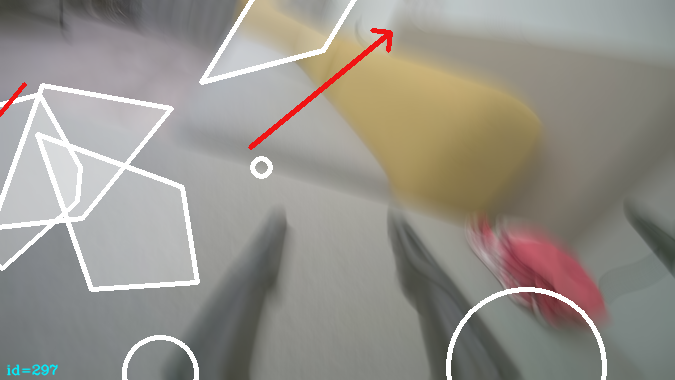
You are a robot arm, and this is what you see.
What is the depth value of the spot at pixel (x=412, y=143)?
The camera is 0.768 meters from the spot at pixel (x=412, y=143).

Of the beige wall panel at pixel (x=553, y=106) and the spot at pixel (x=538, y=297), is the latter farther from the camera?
no

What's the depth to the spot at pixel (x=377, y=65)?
Looks like 1.077 meters.

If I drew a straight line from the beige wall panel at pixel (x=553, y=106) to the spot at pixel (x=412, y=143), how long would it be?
Close to 0.433 meters.

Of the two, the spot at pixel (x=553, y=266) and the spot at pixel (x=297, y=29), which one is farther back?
The spot at pixel (x=297, y=29) sits farther back.

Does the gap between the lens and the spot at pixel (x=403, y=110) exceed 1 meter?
no

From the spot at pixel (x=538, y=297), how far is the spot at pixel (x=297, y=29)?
Close to 2.766 meters.

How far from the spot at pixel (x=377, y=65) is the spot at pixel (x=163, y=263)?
~1.119 meters

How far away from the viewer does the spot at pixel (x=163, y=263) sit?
The camera is 0.196 meters from the spot at pixel (x=163, y=263).

